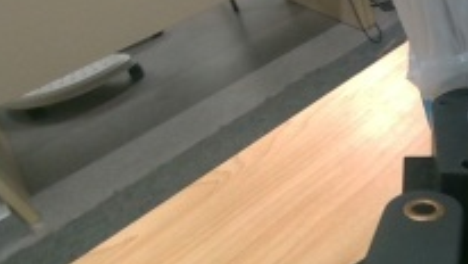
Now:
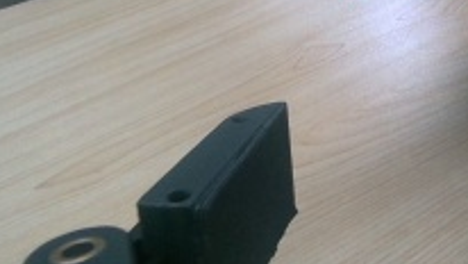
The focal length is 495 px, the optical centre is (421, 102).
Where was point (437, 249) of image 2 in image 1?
out of view
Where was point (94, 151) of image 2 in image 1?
out of view
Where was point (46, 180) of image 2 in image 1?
out of view
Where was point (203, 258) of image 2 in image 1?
on the gripper
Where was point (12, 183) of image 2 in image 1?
out of view
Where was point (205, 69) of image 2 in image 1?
out of view
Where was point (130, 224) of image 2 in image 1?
out of view
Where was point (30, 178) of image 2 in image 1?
out of view
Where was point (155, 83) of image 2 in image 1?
out of view
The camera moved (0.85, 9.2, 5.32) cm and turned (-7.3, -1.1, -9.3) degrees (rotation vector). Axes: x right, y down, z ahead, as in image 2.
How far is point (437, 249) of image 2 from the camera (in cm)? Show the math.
In image 1: out of view, so can't triangulate
Depth ~ 18.9 cm
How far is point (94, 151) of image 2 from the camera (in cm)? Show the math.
In image 1: out of view, so can't triangulate
Depth ~ 23.0 cm
